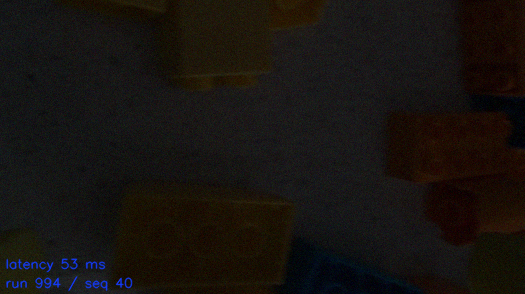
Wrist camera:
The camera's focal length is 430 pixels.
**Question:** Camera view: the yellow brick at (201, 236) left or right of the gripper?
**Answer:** left

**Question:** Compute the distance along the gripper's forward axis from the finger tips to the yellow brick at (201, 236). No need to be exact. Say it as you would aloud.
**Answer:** two inches

